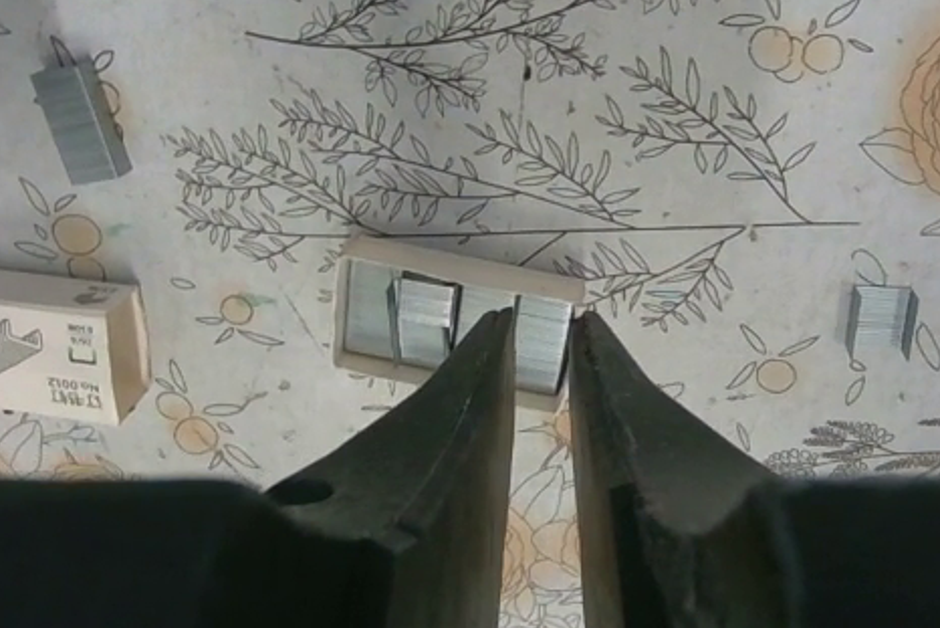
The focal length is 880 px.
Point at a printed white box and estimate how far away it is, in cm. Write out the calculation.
Location: (23, 340)
Edges: (14, 408), (30, 276)
Apparent size = √((30 − 14)² + (408 − 276)²) = 133 px
Physical size ≈ 3.3 cm
Depth = focal length × physical size ÷ apparent size = 880 × 3.3 ÷ 133 = 21.8 cm
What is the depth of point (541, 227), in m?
0.20
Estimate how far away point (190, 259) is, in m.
0.21
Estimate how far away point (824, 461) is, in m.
0.21
